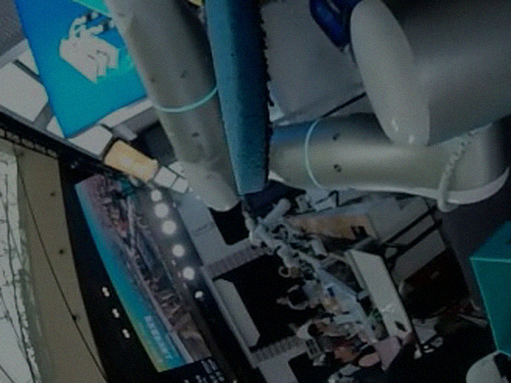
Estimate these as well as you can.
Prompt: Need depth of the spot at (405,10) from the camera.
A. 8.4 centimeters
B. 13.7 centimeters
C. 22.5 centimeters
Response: B.

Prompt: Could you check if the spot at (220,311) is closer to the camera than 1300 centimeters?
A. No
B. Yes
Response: B.

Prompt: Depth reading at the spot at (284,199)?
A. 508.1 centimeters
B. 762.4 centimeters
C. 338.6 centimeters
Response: C.

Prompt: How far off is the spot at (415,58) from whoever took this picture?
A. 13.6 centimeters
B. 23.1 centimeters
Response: A.

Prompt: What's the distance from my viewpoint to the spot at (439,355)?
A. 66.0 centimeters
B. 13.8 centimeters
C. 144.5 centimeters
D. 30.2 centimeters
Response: C.

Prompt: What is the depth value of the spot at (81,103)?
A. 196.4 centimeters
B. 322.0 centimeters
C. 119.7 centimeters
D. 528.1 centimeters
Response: C.

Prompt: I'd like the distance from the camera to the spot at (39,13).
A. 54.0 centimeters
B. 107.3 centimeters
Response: B.

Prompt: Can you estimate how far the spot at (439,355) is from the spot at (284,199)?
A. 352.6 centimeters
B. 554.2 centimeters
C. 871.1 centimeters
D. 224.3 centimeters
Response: D.

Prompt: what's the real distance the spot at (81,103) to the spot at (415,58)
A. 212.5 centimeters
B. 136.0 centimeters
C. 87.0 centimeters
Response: B.

